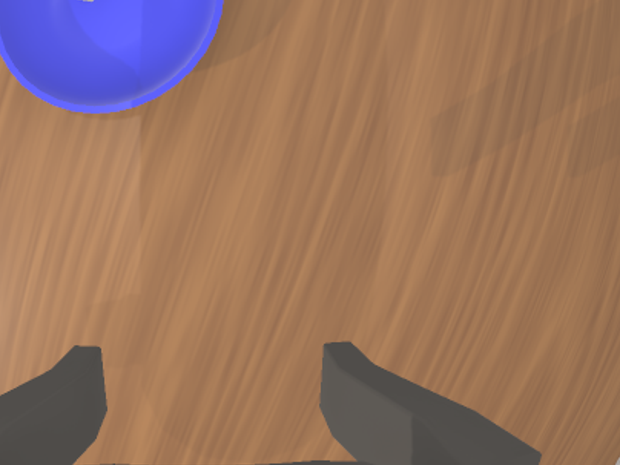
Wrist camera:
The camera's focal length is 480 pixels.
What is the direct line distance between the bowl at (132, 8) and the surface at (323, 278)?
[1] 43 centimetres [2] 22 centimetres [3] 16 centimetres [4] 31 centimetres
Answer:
3
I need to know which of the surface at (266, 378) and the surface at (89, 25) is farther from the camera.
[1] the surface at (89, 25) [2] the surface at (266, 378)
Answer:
2
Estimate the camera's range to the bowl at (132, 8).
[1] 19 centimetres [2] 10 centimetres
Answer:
1
